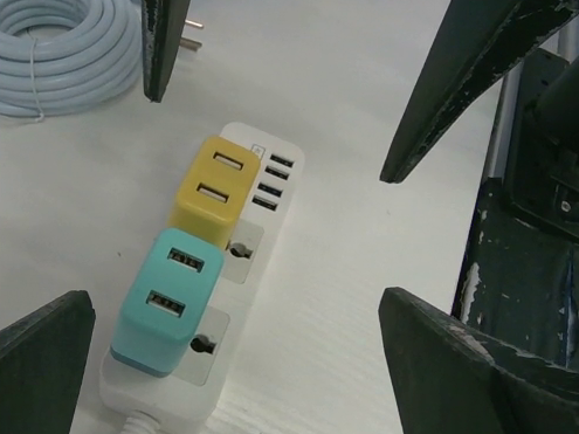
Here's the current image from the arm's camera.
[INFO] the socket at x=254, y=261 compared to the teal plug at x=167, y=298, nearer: the teal plug
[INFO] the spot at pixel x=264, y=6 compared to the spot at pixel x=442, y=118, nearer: the spot at pixel x=442, y=118
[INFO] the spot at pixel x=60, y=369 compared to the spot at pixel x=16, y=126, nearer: the spot at pixel x=60, y=369
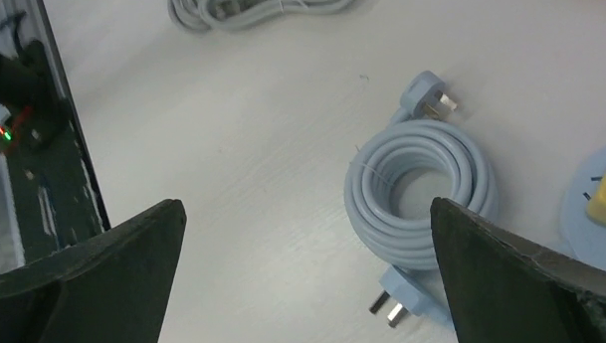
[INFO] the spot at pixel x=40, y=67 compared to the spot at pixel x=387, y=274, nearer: the spot at pixel x=387, y=274
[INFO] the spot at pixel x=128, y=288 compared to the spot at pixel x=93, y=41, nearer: the spot at pixel x=128, y=288
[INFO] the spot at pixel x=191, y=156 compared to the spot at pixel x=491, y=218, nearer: the spot at pixel x=491, y=218
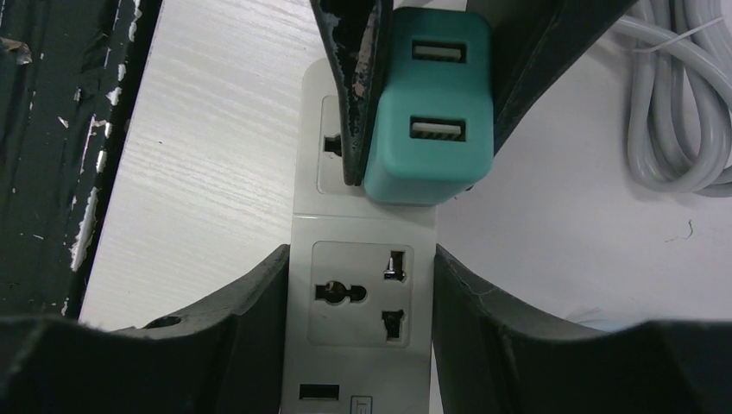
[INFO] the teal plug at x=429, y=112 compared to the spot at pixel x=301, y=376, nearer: the teal plug at x=429, y=112
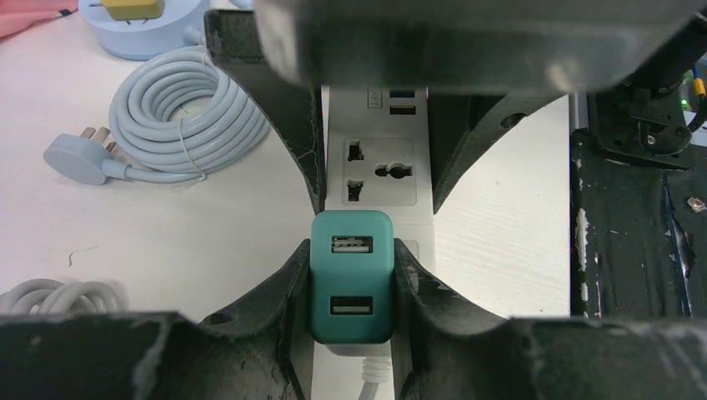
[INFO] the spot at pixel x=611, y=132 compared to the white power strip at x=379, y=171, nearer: the white power strip at x=379, y=171
